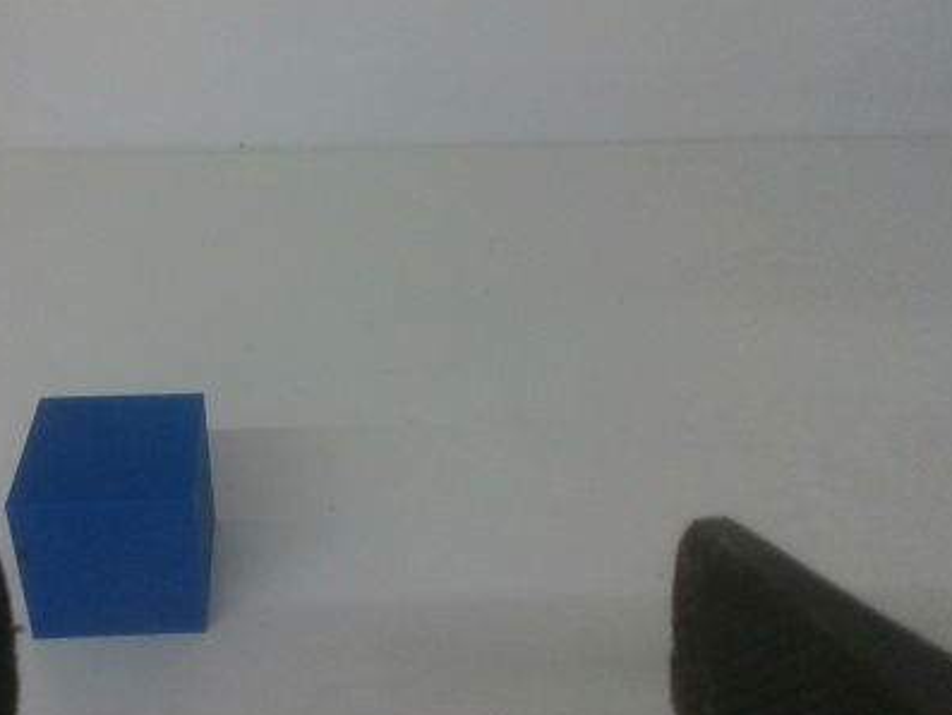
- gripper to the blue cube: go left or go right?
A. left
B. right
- A
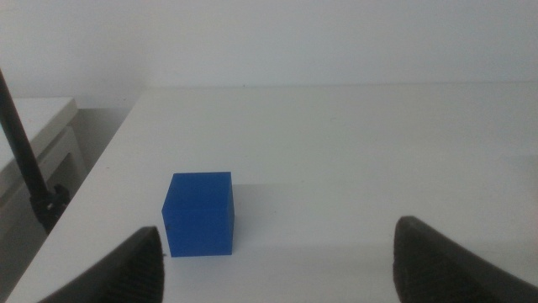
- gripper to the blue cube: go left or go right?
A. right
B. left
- B
